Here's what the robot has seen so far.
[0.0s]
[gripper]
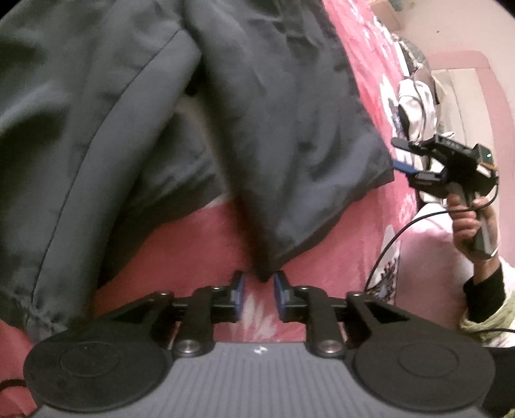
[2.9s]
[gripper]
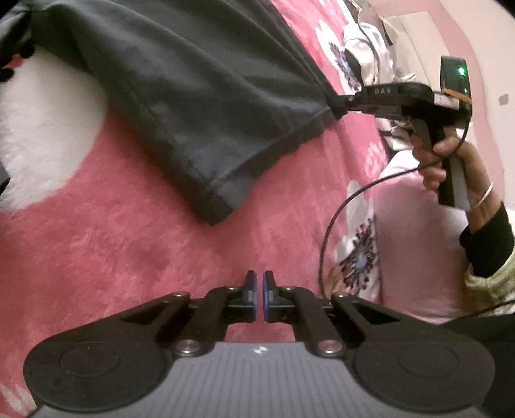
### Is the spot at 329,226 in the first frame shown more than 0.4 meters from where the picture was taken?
No

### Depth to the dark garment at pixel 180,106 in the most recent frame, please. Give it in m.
0.120 meters

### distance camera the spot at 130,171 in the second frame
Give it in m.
0.118 meters

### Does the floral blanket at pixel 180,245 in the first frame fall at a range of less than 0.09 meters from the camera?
No

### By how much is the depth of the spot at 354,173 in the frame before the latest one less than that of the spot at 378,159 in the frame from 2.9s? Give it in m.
0.251 meters

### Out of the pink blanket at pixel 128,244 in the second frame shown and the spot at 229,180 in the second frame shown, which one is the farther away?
The spot at 229,180 in the second frame shown

